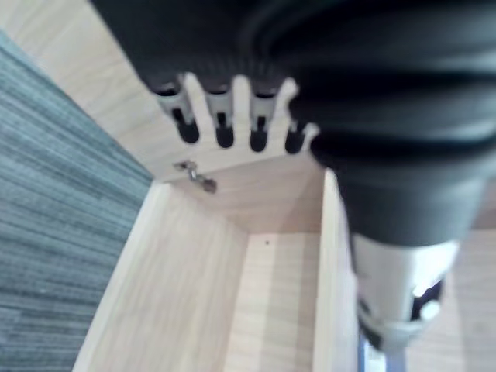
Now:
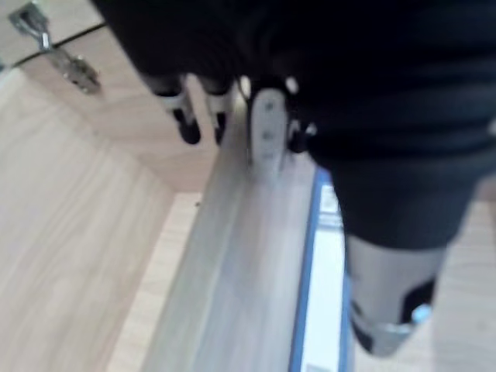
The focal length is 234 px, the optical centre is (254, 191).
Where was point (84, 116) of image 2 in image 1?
[200, 200]
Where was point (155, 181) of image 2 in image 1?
[236, 231]
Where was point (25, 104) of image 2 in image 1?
[173, 202]
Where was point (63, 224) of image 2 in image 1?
[194, 270]
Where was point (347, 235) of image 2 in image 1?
on the gripper
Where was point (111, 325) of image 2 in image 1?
[223, 337]
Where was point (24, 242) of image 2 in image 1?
[179, 284]
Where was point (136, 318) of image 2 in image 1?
[238, 332]
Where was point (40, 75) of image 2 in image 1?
[181, 185]
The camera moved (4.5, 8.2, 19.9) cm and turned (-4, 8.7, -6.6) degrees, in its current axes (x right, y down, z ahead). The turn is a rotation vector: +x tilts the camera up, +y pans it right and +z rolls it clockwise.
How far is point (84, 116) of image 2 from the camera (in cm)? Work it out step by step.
Same point in image 1: (200, 200)
Lens distortion: small
With the camera's turn undone = (200, 200) rotated by (4, -8.7, 6.6) degrees = (161, 175)
Disparity in x = 161 - 84 = 77 px
Pixels from centre = 161 - 254 = -93 px
Depth = (focal length · move right - pixels from centre · move ahead) / disparity = (234 · 4.5 - (-93) · 19.9) / 77 = (1053 - (-1850.7)) / 77 = 2903.7 / 77 = 37.7 cm
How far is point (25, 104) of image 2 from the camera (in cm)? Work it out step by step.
Same point in image 1: (173, 202)
Lens distortion: small
With the camera's turn undone = (173, 202) rotated by (4, -8.7, 6.6) degrees = (131, 174)
Disparity in x = 131 - 25 = 106 px
Pixels from centre = 131 - 254 = -123 px
Depth = (focal length · move right - pixels from centre · move ahead) / disparity = (234 · 4.5 - (-123) · 19.9) / 106 = (1053 - (-2447.7)) / 106 = 3500.7 / 106 = 33.0 cm
